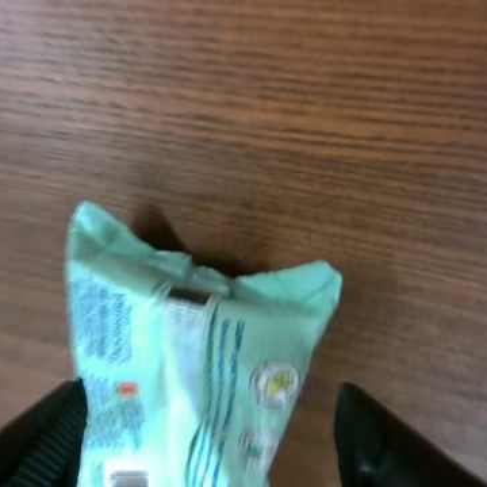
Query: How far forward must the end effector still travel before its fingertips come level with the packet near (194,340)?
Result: 1.6 cm
